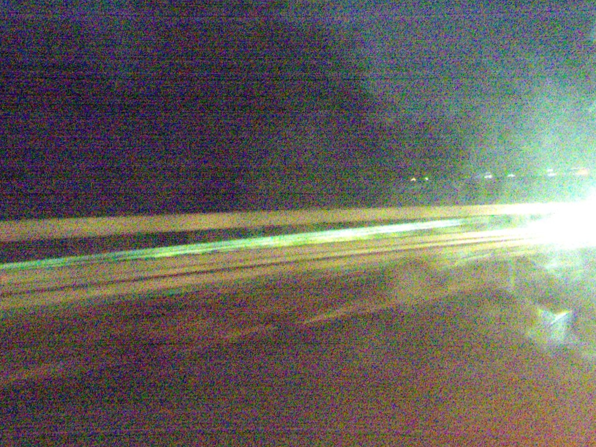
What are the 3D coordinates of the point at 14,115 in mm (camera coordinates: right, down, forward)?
(-17218, -6303, 32233)

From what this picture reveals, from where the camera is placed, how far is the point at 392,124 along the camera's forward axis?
38.7 meters

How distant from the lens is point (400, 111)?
47639 millimetres

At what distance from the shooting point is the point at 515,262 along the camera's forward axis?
9600 millimetres

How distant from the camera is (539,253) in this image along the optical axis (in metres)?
10.1

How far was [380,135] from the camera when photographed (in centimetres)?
4070

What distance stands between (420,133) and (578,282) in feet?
98.1

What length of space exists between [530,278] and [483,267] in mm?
716

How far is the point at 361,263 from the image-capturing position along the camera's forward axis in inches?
306

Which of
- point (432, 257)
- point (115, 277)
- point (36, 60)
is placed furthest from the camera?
point (36, 60)

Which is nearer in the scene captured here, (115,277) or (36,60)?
(115,277)

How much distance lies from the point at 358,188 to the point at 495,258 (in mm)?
31607

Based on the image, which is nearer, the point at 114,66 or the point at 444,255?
the point at 444,255

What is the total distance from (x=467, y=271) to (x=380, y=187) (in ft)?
106

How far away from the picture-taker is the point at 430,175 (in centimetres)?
4168

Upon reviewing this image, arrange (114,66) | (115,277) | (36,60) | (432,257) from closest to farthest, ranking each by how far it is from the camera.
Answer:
(432,257)
(115,277)
(36,60)
(114,66)

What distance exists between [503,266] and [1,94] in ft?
144

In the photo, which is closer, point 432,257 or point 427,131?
point 432,257

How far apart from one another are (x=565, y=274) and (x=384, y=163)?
2871 cm

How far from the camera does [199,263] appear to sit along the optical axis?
20.8 meters

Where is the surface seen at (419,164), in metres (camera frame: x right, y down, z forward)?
(8.62, -4.15, 40.29)

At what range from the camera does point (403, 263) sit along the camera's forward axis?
7.34 metres

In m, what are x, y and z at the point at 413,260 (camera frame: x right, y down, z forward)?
(1.71, 0.52, 8.51)
